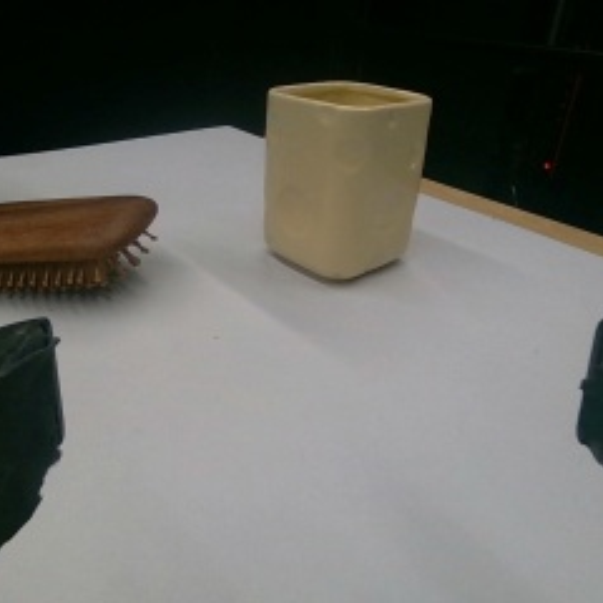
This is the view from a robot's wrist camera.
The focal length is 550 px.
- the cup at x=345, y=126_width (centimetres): 9.6
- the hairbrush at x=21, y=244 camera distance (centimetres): 30.7
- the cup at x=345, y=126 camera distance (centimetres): 30.0
